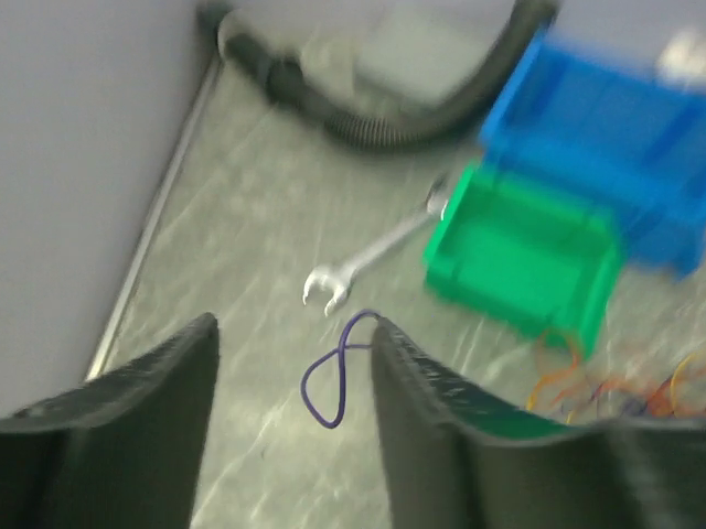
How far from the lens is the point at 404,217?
1.821 ft

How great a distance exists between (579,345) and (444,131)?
0.253 m

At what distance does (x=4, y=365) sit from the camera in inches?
15.24

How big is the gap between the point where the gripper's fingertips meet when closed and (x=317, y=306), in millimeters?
364

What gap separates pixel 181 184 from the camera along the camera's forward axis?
0.578 m

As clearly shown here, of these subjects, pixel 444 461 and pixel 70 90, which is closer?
pixel 444 461

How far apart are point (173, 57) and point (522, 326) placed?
536mm

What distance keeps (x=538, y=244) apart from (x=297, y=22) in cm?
45.3

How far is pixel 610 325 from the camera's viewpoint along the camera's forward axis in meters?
0.502

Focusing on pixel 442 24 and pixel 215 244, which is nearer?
pixel 215 244

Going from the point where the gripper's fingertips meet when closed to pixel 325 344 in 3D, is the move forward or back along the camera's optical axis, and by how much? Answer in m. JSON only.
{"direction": "forward", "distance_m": 0.346}

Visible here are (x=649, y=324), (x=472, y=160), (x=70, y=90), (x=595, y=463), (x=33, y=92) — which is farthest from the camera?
(x=472, y=160)

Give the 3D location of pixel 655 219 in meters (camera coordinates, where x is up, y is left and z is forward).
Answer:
(0.040, -0.272, 0.449)

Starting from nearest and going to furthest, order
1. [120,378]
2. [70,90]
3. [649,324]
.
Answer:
1. [120,378]
2. [70,90]
3. [649,324]

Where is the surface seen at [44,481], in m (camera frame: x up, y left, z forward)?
(-0.024, 0.034, 0.049)

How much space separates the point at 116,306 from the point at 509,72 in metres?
0.509

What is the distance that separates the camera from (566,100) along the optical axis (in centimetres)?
55.9

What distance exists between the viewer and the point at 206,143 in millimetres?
603

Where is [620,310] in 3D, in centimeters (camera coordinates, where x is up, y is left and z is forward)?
(-4.7, -27.4, 50.9)

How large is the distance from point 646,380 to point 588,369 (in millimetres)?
54

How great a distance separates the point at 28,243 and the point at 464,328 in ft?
1.388

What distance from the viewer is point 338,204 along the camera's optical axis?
564mm

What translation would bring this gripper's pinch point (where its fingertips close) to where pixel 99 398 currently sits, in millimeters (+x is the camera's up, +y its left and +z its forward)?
(-5, 25, -70)

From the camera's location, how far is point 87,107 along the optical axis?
452 millimetres

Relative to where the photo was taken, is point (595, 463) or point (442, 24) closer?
point (595, 463)

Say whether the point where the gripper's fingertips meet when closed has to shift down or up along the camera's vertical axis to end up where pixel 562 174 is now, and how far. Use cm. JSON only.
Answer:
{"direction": "up", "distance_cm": 10.2}

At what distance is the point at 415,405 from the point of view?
8.1 cm
